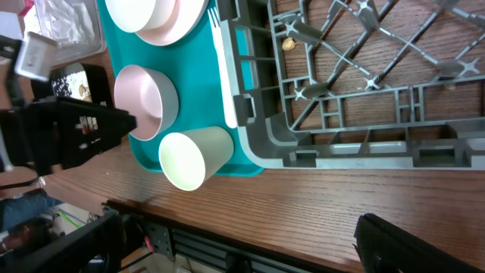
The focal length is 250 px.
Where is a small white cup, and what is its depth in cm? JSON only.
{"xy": [195, 151], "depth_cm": 29.1}
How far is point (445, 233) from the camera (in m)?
0.251
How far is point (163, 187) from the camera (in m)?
0.483
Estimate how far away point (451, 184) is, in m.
0.239
